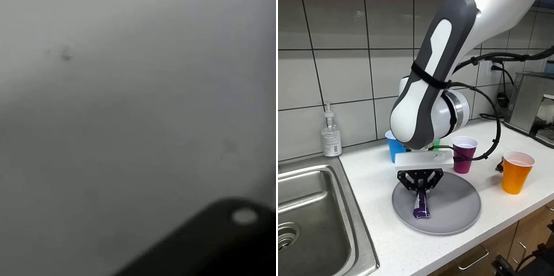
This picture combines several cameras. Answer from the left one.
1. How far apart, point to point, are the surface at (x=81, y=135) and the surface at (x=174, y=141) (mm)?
I'd say 24 mm.
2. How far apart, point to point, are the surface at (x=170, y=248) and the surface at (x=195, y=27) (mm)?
I'd say 72 mm.
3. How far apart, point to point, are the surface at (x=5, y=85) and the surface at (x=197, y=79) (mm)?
I'd say 50 mm.
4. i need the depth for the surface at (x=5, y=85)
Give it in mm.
The camera is 182 mm from the surface at (x=5, y=85).
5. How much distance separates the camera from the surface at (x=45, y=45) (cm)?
17.6 cm or so.
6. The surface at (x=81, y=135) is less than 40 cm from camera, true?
Yes.
